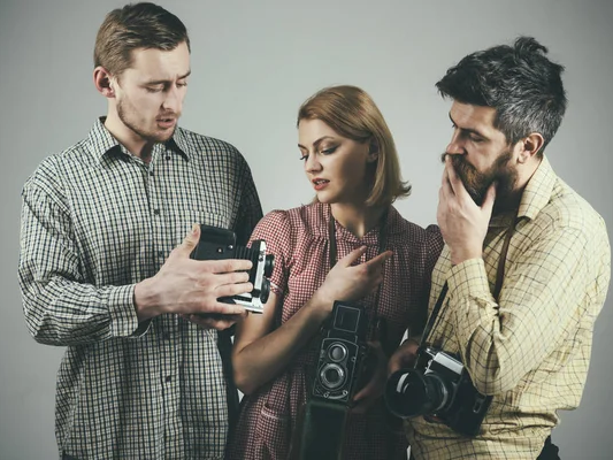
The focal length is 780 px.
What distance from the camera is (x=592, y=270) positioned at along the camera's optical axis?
5.60ft

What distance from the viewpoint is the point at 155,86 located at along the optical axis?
197cm

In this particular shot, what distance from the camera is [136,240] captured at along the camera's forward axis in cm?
200

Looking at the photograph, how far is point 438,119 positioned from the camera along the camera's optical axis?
9.05 ft

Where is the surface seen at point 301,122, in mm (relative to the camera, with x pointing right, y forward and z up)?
(-12, 2072, 285)

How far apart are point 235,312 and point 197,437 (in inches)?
16.0

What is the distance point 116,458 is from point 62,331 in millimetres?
382

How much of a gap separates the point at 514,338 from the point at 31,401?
203 cm

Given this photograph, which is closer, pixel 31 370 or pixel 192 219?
pixel 192 219

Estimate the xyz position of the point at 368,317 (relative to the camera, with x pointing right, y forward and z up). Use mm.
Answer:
(162, 2041, -229)

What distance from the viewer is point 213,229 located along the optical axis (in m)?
1.85

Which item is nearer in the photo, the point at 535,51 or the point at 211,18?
the point at 535,51

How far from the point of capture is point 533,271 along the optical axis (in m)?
1.66

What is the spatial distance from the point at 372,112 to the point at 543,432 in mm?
899

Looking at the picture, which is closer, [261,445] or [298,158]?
[261,445]

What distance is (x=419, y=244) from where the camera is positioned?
212 centimetres

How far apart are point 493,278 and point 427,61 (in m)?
1.16

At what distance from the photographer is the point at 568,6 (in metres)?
2.83

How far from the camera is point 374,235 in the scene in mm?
2125

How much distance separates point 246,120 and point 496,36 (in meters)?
0.93

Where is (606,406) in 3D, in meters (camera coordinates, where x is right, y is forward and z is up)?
(1.15, 3.02, -0.68)
